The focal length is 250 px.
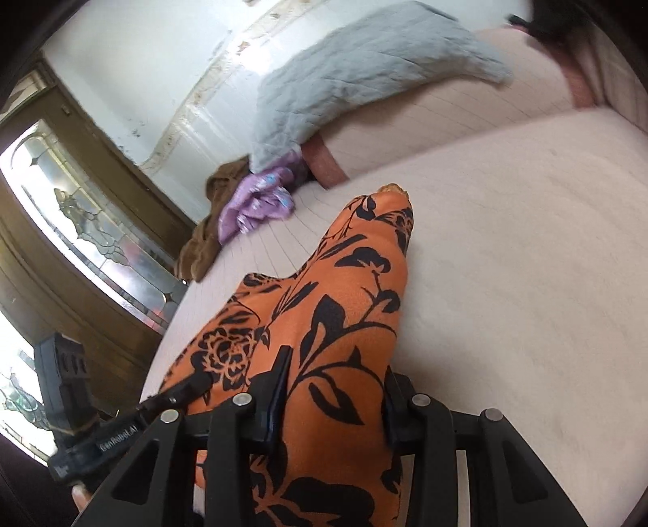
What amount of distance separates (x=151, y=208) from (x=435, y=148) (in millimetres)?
1259

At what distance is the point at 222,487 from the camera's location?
41mm

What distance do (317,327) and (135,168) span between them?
1411mm

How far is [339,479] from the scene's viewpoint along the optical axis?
0.06 m

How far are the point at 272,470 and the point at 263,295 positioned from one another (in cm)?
22.7

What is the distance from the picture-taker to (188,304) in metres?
0.66

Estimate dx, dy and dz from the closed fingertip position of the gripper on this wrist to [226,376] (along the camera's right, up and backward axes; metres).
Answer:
(-0.086, -0.039, -0.056)

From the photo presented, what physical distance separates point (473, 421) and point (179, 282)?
1292 millimetres

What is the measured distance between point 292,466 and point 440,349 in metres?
0.17

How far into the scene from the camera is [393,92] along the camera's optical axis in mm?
370

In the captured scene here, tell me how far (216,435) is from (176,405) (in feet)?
0.41

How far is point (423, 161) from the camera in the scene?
1.438ft

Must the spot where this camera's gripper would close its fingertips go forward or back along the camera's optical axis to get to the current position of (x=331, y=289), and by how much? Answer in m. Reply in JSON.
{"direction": "back", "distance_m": 0.019}

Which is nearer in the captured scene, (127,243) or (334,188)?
(334,188)

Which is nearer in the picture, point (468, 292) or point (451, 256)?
point (468, 292)

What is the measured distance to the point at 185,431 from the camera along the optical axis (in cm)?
6.3

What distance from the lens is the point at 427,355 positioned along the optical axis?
200mm

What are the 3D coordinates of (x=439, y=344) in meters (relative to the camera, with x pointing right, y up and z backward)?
(0.098, -0.053, -0.200)

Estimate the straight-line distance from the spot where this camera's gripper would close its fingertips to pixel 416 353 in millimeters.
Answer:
114

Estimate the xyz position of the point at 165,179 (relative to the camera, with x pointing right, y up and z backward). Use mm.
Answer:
(-870, 567, -1046)

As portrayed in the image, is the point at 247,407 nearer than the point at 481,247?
Yes

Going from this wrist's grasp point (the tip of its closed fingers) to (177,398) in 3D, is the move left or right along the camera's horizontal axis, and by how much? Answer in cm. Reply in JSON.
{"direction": "left", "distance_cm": 11.4}

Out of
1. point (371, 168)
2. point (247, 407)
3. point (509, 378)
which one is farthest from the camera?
point (371, 168)

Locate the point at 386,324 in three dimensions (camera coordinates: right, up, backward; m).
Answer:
(0.024, -0.016, -0.098)

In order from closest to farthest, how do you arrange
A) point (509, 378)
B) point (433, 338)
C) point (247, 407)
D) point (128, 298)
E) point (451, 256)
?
point (247, 407), point (509, 378), point (433, 338), point (451, 256), point (128, 298)

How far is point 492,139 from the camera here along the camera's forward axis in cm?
35.8

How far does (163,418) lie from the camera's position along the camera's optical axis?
0.205ft
